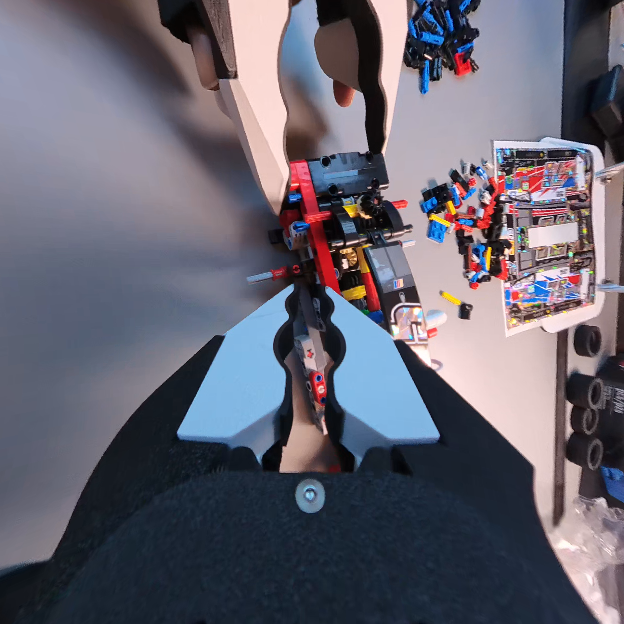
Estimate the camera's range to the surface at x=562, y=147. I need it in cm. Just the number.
30
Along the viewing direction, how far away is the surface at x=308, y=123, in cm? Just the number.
18
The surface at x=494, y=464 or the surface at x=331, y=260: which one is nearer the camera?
surface at x=494, y=464
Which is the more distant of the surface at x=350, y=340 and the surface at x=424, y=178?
surface at x=424, y=178
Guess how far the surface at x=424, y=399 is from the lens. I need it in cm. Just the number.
7
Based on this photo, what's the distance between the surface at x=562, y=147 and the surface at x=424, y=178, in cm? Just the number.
21
